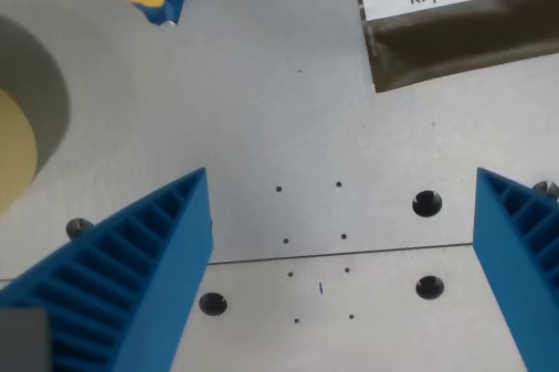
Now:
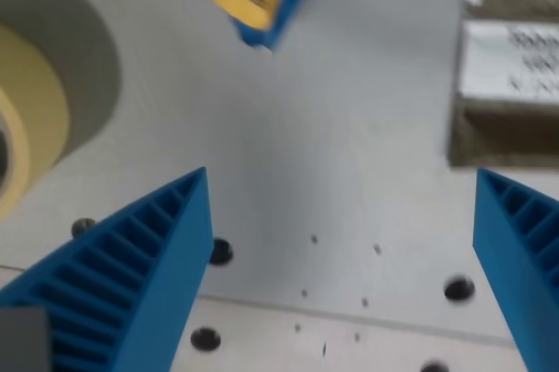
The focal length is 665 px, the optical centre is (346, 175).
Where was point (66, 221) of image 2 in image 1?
[59, 222]
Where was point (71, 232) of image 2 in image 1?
[66, 232]
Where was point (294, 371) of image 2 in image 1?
[300, 314]
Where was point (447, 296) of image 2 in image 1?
[419, 213]
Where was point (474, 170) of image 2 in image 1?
[403, 88]
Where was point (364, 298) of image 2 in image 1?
[342, 234]
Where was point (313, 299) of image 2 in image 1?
[295, 245]
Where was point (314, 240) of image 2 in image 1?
[278, 189]
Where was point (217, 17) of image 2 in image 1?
[129, 7]
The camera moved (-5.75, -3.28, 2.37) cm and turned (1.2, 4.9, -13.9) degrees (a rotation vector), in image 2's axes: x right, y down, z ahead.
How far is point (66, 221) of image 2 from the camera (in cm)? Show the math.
In image 1: (59, 222)
Lens distortion: small
Corrected for the turn = (59, 222) rotated by (-1.2, -4.9, 13.9) degrees = (-16, 158)
Parallax in x = -16 - 66 = -82 px
Pixels from centre = -16 - 346 = -362 px
Depth = (focal length · move right - pixels from centre · move ahead) / parallax = (665 · (-5.75) - (-362) · 2.37) / (-82) = (-3823.75 - (-857.94)) / (-82) = -2965.81 / (-82) = 36.2 cm
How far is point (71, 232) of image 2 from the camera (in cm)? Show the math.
In image 1: (66, 232)
Lens distortion: small
Corrected for the turn = (66, 232) rotated by (-1.2, -4.9, 13.9) degrees = (-11, 170)
Parallax in x = -11 - 71 = -82 px
Pixels from centre = -11 - 346 = -357 px
Depth = (focal length · move right - pixels from centre · move ahead) / parallax = (665 · (-5.75) - (-357) · 2.37) / (-82) = (-3823.75 - (-846.09)) / (-82) = -2977.66 / (-82) = 36.3 cm
